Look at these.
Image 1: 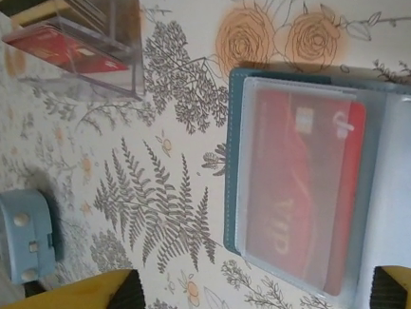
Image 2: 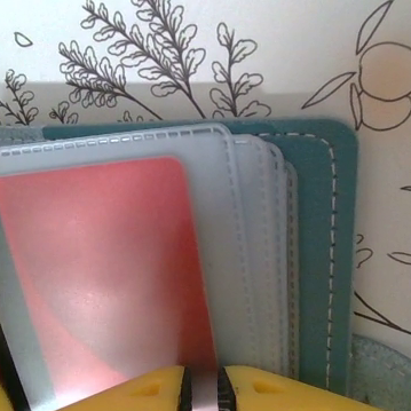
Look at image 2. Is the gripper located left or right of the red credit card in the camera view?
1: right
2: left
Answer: 1: right
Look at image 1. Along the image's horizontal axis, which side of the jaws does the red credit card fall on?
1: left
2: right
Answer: 2: right
